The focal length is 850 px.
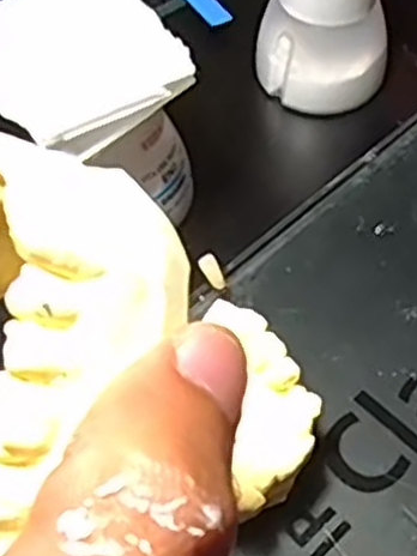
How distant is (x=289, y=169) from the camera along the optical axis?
1.166 feet

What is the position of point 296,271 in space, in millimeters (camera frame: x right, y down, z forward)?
(29, -2, 279)

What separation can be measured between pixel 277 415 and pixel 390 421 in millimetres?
42

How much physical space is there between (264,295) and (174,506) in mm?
191

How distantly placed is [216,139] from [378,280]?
0.112 metres

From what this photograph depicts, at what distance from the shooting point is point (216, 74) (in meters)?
0.355

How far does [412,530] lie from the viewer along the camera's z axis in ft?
0.749

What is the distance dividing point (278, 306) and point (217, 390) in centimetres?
16.9

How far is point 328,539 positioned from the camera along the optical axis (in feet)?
0.760

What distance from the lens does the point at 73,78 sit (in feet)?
0.828

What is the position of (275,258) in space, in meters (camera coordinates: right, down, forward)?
(0.022, -0.007, 0.284)

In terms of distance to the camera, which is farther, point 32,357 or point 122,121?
point 122,121

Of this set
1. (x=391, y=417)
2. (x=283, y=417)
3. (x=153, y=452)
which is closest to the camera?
(x=153, y=452)

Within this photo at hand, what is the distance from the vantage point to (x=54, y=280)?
0.346ft

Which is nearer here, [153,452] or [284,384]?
[153,452]

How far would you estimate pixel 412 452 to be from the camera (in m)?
0.245

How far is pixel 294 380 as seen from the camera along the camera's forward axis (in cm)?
23.3

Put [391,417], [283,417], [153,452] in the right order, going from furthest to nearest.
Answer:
[391,417] > [283,417] > [153,452]

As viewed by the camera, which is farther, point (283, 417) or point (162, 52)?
point (162, 52)

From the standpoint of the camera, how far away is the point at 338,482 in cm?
24.1

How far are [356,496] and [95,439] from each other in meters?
0.161

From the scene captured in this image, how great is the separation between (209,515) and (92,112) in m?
0.173

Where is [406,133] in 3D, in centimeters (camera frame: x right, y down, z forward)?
(7.4, -5.4, 31.5)
